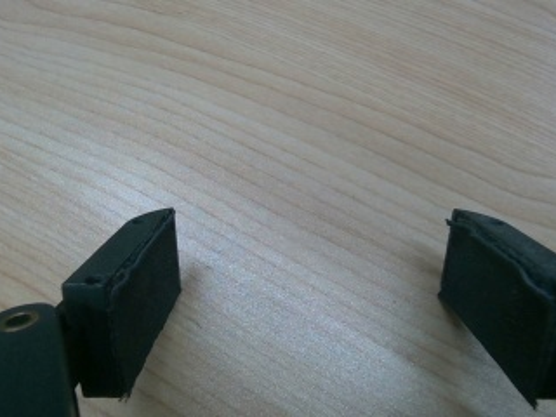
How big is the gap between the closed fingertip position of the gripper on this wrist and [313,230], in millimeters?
2

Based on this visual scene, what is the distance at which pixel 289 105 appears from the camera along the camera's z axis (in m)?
0.137

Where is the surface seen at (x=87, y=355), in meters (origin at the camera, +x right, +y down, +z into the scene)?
(-0.032, 0.025, 0.063)

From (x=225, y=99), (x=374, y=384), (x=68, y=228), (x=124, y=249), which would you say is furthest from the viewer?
(x=225, y=99)

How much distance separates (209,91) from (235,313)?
83 mm

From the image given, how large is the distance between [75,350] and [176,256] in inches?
1.20

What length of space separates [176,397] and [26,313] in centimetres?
4.7

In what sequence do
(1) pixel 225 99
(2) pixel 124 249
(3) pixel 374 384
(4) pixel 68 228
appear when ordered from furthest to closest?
(1) pixel 225 99
(4) pixel 68 228
(3) pixel 374 384
(2) pixel 124 249

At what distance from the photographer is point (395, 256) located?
110mm

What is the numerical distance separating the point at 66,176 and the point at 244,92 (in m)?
0.067

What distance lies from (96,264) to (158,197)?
5.6 cm

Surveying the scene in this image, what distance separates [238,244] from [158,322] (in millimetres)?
38

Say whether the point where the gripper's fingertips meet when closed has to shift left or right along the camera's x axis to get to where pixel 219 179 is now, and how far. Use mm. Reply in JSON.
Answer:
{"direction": "left", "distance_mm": 28}

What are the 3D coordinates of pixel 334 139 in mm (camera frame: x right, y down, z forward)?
(19, -24, 129)

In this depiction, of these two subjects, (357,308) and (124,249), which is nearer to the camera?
(124,249)

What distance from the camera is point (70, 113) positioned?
135mm

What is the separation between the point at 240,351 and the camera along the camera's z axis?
0.323 feet

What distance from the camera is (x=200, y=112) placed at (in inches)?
5.34

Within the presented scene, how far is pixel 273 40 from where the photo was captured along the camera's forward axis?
15.4 centimetres

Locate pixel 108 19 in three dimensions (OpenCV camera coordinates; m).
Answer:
(-0.072, -0.081, 0.160)

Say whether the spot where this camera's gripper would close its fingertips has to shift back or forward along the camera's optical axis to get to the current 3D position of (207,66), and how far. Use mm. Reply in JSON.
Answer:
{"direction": "forward", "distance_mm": 34}

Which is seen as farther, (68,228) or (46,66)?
(46,66)

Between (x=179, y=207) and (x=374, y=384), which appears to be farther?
(x=179, y=207)

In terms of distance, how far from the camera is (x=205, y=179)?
12.3cm

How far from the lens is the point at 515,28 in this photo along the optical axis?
15.7 cm

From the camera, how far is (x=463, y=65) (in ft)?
0.481

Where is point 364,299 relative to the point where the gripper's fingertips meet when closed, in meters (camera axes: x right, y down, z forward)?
(0.015, 0.019, -0.008)
